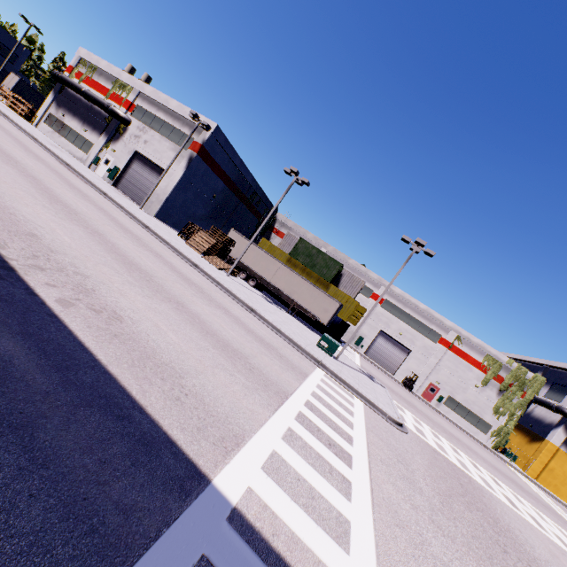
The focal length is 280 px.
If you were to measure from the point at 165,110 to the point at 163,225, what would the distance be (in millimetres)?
13104

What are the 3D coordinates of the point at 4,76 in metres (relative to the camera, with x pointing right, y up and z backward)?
(-45.92, 34.09, -46.72)

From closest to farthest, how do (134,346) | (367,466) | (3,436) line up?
(3,436) < (134,346) < (367,466)

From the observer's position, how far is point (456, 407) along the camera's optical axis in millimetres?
38281

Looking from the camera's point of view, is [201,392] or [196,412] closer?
[196,412]

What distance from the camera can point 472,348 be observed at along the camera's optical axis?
1524 inches

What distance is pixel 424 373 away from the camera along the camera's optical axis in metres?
39.5

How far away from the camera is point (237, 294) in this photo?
60.1ft

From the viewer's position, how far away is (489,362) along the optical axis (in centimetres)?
3794

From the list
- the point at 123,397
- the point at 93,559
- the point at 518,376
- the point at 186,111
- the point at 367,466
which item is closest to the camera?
the point at 93,559

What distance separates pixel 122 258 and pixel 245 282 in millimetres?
17390

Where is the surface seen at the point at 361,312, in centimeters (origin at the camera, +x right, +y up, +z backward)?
(899, -334, -3288)

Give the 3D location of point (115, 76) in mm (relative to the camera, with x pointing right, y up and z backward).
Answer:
(-18820, 23190, -31781)

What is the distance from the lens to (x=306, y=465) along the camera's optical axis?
6.07 metres

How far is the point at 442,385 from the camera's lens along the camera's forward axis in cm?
3897

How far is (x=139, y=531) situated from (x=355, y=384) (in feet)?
49.4

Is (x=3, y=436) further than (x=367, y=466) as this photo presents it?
No

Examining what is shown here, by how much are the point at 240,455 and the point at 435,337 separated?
1649 inches

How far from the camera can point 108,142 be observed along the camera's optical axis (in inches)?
1216

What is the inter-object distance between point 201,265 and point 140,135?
20.1 meters

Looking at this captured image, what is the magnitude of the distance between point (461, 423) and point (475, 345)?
10.7 meters

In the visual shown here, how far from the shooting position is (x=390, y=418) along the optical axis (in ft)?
48.0

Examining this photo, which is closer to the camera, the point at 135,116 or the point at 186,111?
the point at 186,111
